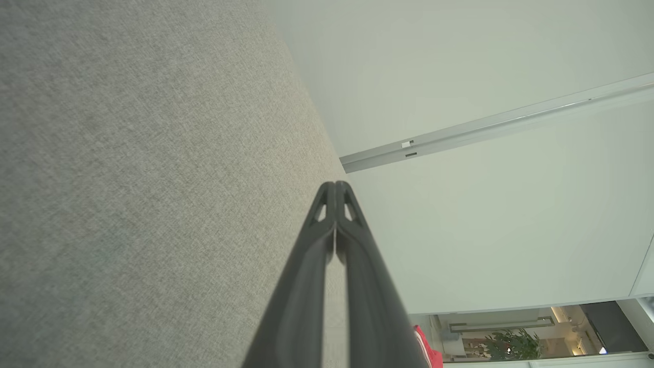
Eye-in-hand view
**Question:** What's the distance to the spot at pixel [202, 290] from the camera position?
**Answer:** 6.3 inches.

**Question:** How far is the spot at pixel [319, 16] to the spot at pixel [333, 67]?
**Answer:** 4.9 inches.

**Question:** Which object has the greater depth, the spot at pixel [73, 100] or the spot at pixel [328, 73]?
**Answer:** The spot at pixel [328, 73].

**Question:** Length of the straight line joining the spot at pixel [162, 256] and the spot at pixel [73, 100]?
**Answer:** 3.7 inches.

